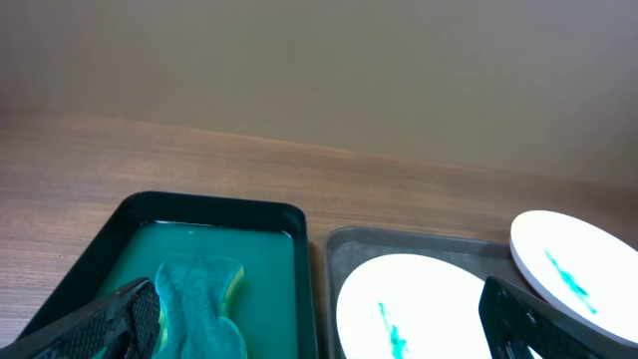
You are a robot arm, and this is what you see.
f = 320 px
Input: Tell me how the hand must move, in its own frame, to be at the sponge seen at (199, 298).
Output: Left: 91 millimetres; down: 118 millimetres; forward: 111 millimetres
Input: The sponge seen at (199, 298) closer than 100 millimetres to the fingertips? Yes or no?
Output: No
